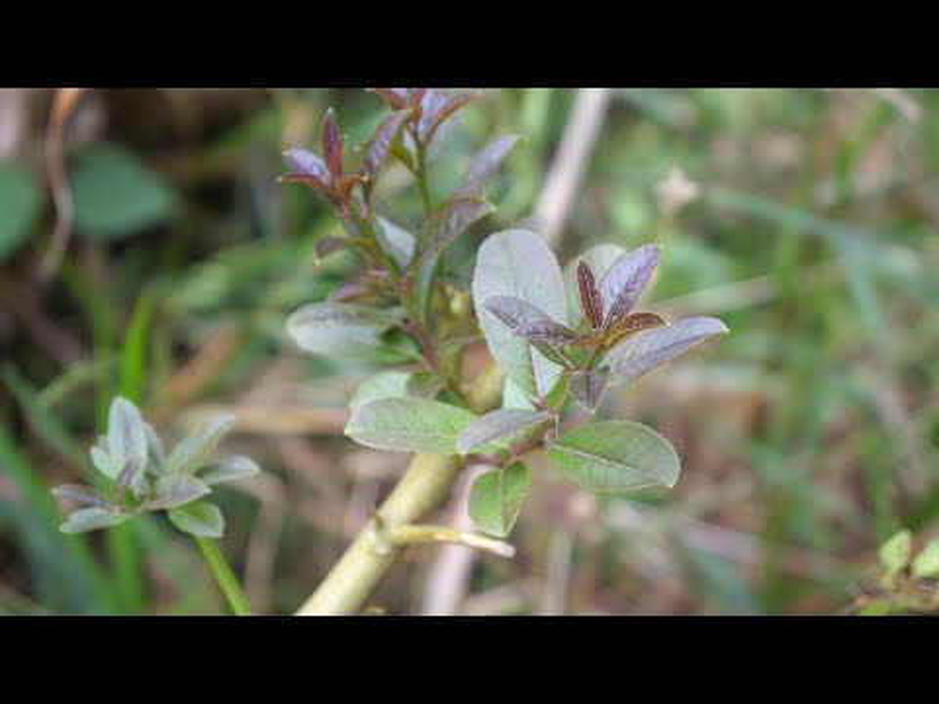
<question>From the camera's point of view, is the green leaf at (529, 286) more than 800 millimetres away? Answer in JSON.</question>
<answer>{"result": false}</answer>
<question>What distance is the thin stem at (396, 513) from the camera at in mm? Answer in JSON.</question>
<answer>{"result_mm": 432}</answer>
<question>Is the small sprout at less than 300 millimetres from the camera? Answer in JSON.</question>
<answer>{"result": false}</answer>
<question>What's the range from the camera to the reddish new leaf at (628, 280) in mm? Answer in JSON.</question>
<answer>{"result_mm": 382}</answer>
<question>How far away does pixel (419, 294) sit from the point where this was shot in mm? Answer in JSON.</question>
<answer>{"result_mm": 450}</answer>
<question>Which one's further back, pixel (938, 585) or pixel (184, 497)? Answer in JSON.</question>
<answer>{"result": "pixel (938, 585)"}</answer>
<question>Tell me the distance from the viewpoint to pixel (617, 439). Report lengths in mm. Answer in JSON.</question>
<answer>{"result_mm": 395}</answer>
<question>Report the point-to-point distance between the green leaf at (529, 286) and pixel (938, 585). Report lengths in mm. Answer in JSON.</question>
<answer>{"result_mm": 175}</answer>
